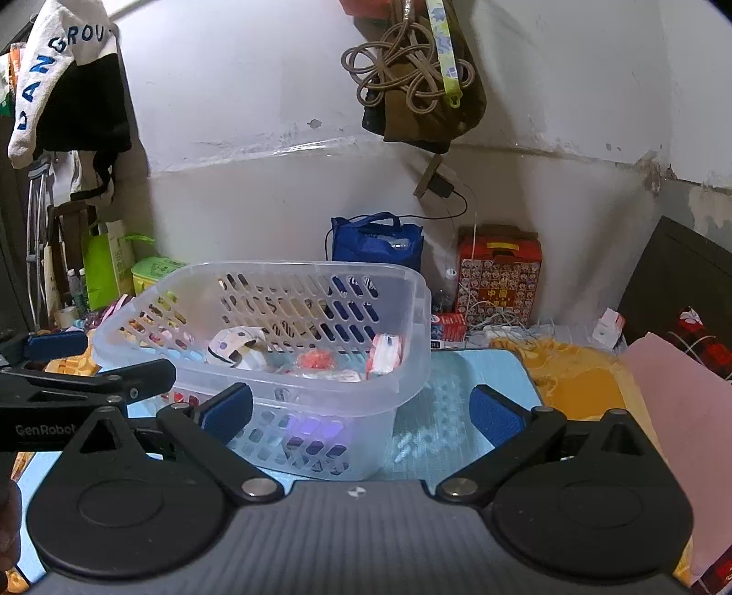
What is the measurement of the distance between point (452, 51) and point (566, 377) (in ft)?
2.339

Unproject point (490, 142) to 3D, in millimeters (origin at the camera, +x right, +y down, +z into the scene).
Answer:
(363, -455, 832)

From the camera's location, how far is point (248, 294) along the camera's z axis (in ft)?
1.222

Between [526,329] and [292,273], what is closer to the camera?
[292,273]

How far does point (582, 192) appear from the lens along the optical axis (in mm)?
848

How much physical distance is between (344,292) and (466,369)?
0.548ft

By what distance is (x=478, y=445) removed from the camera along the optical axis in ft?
0.917

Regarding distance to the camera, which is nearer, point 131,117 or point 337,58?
point 337,58

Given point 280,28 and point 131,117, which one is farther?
point 131,117

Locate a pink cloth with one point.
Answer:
[677, 411]

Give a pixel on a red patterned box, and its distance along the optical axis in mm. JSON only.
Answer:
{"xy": [499, 275], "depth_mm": 956}

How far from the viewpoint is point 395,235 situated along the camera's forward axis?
2.974 ft

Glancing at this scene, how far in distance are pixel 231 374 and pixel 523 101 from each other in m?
0.996

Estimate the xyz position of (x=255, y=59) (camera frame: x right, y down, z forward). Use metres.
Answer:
(-0.307, -0.717, 0.777)

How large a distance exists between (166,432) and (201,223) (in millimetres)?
1108

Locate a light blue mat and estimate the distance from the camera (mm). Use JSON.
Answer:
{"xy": [458, 411], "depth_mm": 321}

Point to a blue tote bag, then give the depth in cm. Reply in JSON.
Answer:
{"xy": [378, 242], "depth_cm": 86.8}

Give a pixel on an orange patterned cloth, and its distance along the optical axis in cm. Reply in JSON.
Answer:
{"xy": [576, 379], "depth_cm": 61.4}

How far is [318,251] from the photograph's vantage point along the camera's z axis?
40.76 inches

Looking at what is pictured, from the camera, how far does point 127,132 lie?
2.726 ft

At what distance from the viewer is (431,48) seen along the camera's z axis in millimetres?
543

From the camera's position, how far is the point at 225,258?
3.536ft
